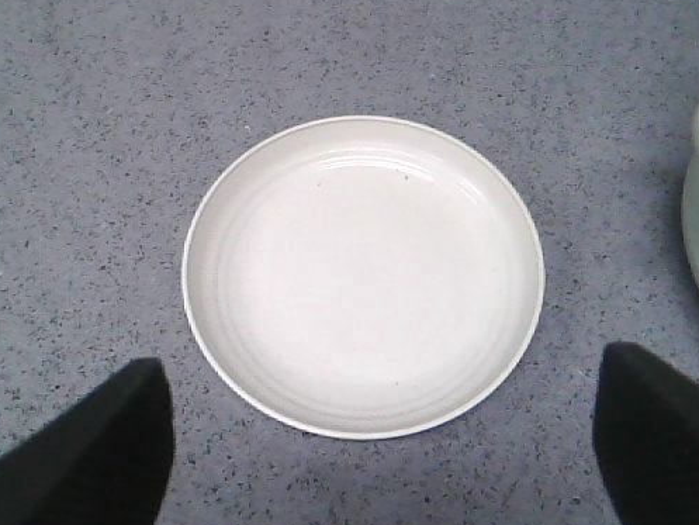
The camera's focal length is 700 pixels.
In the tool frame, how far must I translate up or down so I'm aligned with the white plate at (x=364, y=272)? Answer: It's 10.1 cm down.
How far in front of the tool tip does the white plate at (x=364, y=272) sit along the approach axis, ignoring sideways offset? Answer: The white plate at (x=364, y=272): 25.9 cm.
